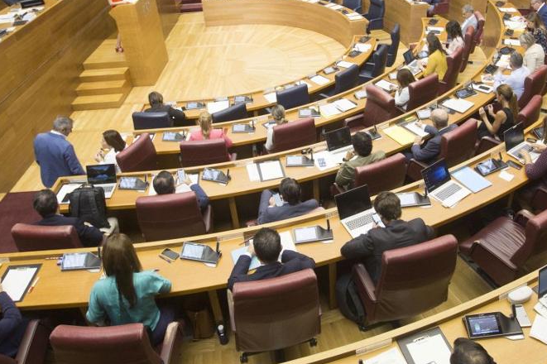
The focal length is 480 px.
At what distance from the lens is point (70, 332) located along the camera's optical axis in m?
2.99

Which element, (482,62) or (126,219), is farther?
(482,62)

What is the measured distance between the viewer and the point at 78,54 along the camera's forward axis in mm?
9316

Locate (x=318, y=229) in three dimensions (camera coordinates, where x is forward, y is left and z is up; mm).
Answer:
(3911, -376, -371)

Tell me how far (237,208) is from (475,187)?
242cm

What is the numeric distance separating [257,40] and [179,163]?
21.2ft

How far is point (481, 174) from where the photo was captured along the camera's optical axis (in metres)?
4.20

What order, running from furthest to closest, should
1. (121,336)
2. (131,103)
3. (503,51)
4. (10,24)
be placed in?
(131,103) > (10,24) > (503,51) > (121,336)

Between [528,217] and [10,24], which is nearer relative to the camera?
[528,217]

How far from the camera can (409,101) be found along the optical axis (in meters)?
5.68

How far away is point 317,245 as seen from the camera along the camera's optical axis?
3.80 metres

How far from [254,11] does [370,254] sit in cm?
1016

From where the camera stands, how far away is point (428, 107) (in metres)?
5.45

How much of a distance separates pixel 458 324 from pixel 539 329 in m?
0.47

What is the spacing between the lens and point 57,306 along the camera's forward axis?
377 cm

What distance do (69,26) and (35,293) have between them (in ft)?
21.4

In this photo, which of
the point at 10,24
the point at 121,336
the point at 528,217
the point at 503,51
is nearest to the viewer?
the point at 121,336

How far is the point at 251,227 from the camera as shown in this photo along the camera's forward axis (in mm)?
4124

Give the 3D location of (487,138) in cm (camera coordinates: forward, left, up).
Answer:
(490, -231, 47)

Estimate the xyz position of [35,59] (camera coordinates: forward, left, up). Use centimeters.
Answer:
(791, 373, 198)

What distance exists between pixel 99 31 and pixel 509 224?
9.22 m

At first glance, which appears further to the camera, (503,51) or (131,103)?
(131,103)

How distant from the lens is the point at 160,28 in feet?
34.6
